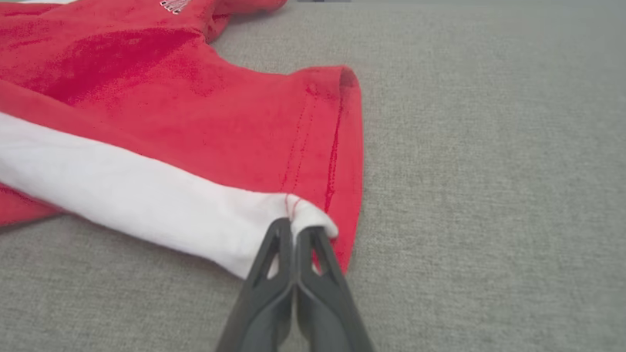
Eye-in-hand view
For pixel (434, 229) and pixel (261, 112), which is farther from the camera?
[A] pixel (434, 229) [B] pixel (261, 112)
[B] pixel (261, 112)

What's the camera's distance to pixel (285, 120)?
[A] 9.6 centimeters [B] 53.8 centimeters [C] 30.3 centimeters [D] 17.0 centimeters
[D] 17.0 centimeters

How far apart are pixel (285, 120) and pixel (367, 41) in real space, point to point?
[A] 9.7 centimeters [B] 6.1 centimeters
[A] 9.7 centimeters

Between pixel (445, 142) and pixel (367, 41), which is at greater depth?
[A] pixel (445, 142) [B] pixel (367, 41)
[B] pixel (367, 41)

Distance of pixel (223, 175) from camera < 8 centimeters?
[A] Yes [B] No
[B] No

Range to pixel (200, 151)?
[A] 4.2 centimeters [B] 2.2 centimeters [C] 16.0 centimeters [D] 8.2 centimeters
[C] 16.0 centimeters

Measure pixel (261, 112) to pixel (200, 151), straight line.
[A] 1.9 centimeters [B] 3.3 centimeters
[B] 3.3 centimeters

